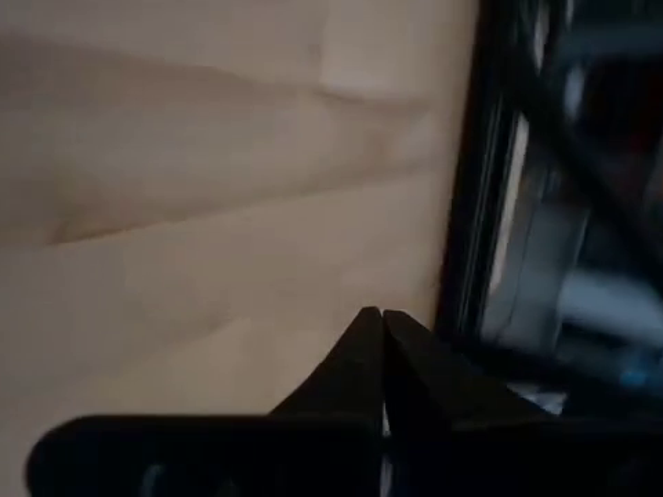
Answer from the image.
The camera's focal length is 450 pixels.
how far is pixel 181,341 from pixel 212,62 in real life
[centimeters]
Around 9.6 centimeters.
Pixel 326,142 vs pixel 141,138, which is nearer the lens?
Pixel 141,138 is nearer.
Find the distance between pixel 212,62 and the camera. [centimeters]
Approximately 14.4 centimeters.
